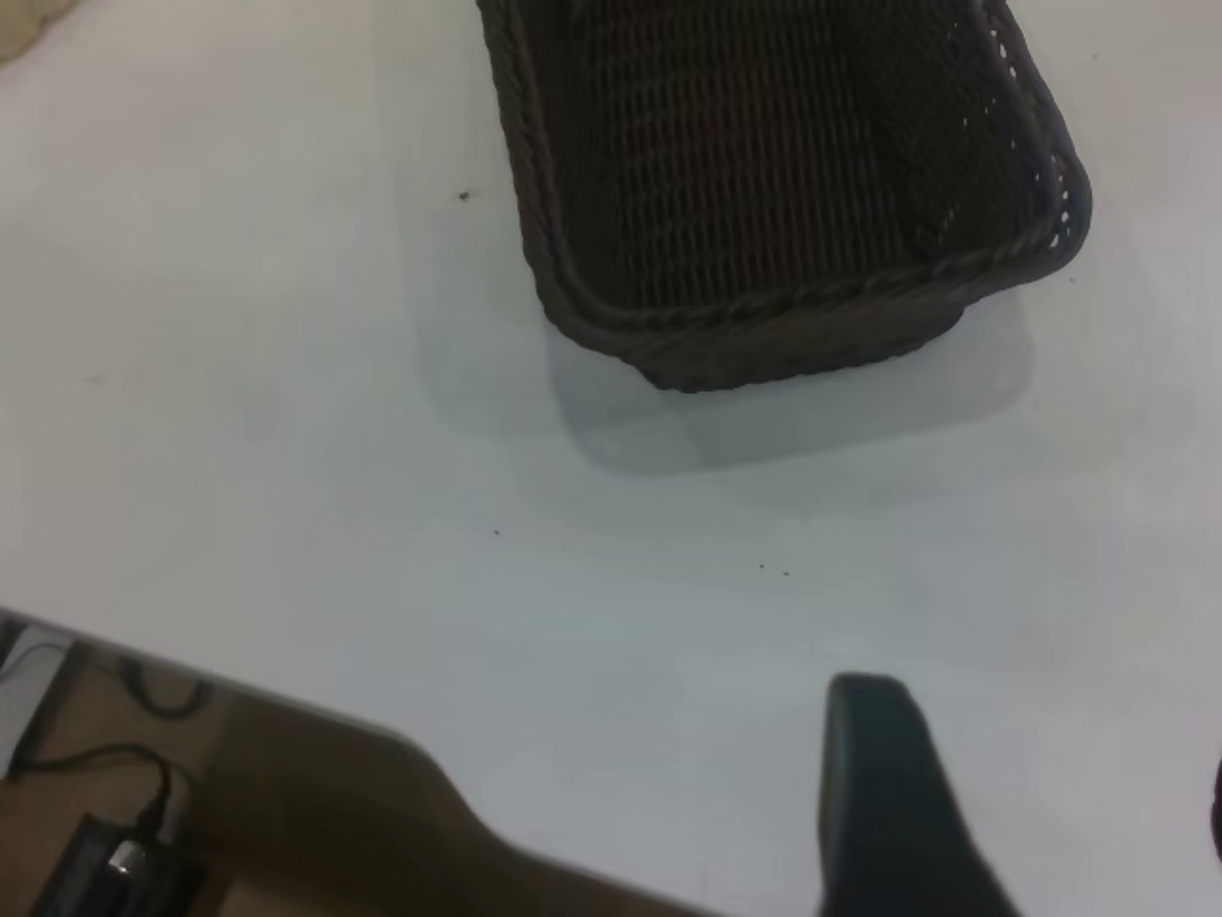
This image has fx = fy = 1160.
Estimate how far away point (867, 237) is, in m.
0.51
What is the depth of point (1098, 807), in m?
0.41
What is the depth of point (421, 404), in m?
0.49
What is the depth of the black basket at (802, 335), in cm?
39.9
